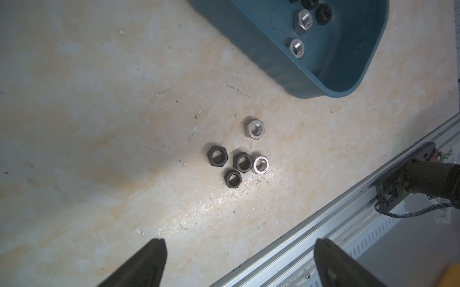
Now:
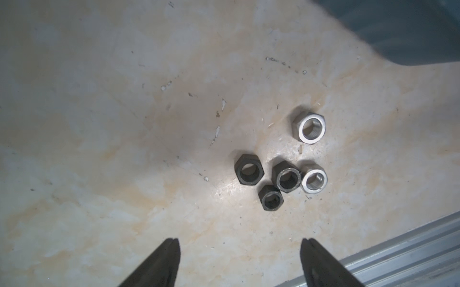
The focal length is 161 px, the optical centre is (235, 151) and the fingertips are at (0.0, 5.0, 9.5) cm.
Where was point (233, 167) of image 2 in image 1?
[206, 155]
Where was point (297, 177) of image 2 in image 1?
[250, 160]
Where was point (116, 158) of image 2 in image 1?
[109, 144]
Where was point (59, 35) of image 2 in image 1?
[82, 50]
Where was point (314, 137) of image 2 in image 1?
[259, 134]
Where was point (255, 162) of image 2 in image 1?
[222, 149]
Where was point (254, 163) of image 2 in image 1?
[221, 150]
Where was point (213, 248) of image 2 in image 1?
[186, 230]
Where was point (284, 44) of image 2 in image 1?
[237, 79]
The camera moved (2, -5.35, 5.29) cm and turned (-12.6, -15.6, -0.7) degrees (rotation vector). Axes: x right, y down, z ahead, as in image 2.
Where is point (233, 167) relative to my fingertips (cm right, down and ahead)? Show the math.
Match in image 1: (206, 155)
Lens distortion: small
With the camera's turn undone = (206, 155) rotated by (12.6, 15.6, 0.7) degrees = (250, 119)
Shift in y = 119 - 167 = -48 px
Pixels from centre = 119 - 151 = -32 px
Depth = (focal length * move down - pixels from centre * move ahead) / shift = (161 * (-5.35) - (-32) * 5.29) / (-48) = (-861.35 - (-169.28)) / (-48) = -692.07 / (-48) = 14.4 cm
Right of the camera = (x - centre x) * depth / focal length = (233 - 235) * 14.4 / 161 = -0.2 cm
Down from the camera = (y - centre y) * depth / focal length = (167 - 151) * 14.4 / 161 = 1.4 cm
Offset = (right, down, depth) - fingertips = (-0.2, 1.4, 14.4) - (0.0, 5.0, 9.5) = (-0.2, -3.6, 4.9) cm
Between the fingers? no
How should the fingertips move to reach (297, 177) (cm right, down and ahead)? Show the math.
Match in image 1: (250, 160)
Lens distortion: small
With the camera's turn undone = (250, 160) rotated by (12.6, 15.6, 0.7) degrees = (297, 124)
Shift in y = 124 - 177 = -53 px
Pixels from centre = 124 - 151 = -27 px
Depth = (focal length * move down - pixels from centre * move ahead) / shift = (161 * (-5.35) - (-27) * 5.29) / (-53) = (-861.35 - (-142.83)) / (-53) = -718.52 / (-53) = 13.6 cm
Right of the camera ~ 5.2 cm
Down from the camera ~ 2.0 cm
Offset = (right, down, depth) - fingertips = (5.2, 2.0, 13.6) - (0.0, 5.0, 9.5) = (5.2, -3.0, 4.1) cm
Between the fingers? no
